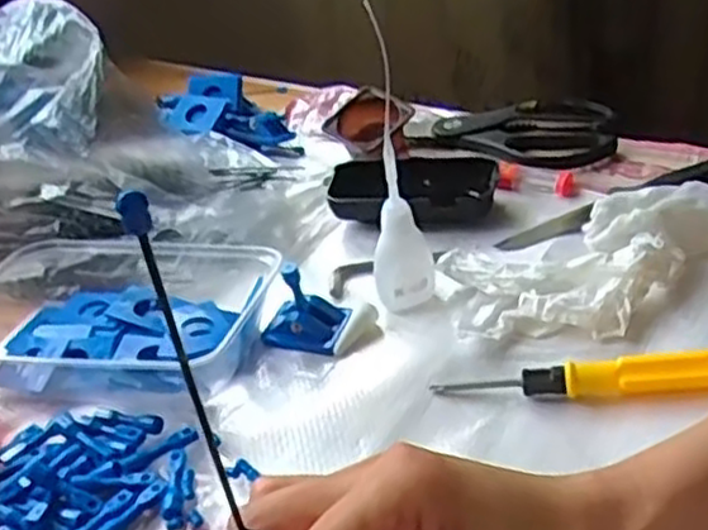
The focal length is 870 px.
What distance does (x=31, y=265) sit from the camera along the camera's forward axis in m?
0.544

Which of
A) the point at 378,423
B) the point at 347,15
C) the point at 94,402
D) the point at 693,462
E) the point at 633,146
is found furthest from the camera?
the point at 347,15

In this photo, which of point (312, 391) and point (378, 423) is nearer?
point (378, 423)

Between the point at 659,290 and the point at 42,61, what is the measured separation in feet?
1.501

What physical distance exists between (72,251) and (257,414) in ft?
0.539

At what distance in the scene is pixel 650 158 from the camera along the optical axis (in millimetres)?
600

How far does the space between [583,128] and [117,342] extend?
0.357 metres

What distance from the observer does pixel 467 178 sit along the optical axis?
1.907ft

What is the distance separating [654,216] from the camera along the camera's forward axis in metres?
0.484

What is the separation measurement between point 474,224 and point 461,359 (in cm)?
13.5

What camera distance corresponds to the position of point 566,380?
0.413 metres

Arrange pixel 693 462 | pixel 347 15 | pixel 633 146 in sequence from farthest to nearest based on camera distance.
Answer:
pixel 347 15
pixel 633 146
pixel 693 462

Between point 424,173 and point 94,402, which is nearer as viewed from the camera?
point 94,402

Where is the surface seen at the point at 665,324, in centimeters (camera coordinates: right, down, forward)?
(16.4, 3.1, 44.4)

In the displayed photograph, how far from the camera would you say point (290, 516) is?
279 millimetres

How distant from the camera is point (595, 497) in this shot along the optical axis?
28.7 centimetres

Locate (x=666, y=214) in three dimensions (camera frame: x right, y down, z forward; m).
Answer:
(0.179, -0.029, 0.483)

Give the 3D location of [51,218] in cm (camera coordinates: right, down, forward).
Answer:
(-18.5, -2.8, 55.3)

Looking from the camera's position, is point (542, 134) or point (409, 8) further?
point (409, 8)

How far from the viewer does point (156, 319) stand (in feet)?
1.618

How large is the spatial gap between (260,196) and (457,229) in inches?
5.19

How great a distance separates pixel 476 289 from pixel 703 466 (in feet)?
0.661

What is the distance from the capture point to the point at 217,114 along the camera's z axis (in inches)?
25.99
